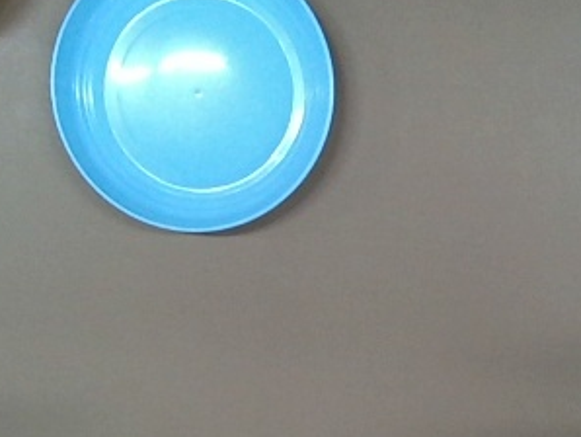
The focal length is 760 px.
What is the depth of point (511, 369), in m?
0.581
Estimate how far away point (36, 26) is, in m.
0.545
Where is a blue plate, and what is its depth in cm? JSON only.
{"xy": [192, 67], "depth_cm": 54.2}
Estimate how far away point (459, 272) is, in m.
0.569
